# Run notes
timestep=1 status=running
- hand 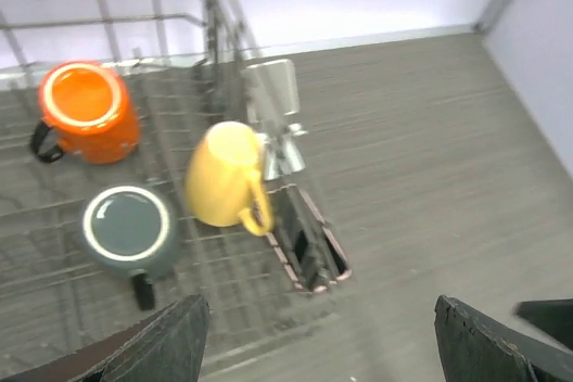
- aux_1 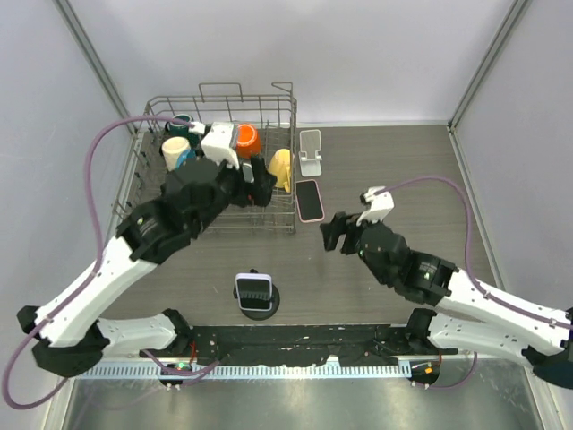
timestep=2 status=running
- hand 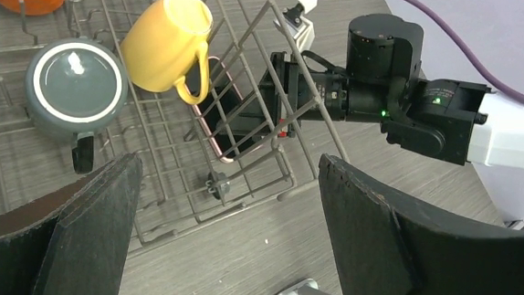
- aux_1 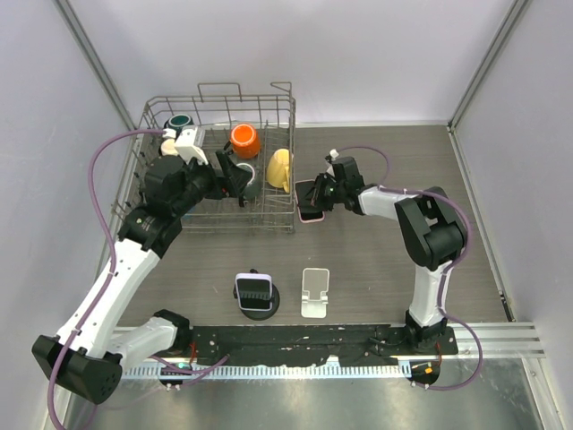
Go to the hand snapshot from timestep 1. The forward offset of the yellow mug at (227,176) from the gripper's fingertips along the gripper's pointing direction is 25.1 centimeters.
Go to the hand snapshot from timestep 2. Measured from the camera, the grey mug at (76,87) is 30.6 centimeters away.
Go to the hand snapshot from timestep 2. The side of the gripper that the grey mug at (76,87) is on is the left.
